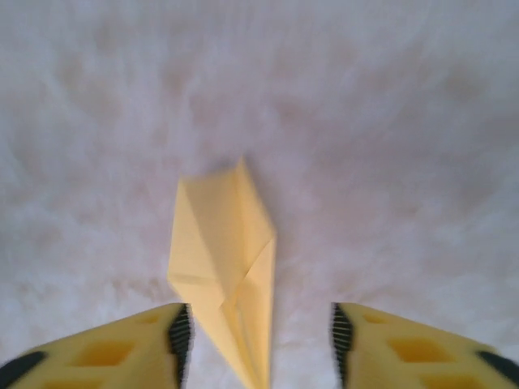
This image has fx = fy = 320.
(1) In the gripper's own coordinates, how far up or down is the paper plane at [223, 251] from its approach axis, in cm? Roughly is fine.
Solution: You'd move 9 cm down.
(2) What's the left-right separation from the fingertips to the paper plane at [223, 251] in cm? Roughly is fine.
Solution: Should be 3 cm left.
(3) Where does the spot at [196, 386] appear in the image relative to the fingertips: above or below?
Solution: In the image, the spot at [196, 386] is below the fingertips.
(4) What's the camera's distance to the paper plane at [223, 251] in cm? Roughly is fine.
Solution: Roughly 28 cm from the viewpoint.
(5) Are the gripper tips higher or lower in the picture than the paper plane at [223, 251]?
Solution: In the picture, the gripper tips appear lower than the paper plane at [223, 251].
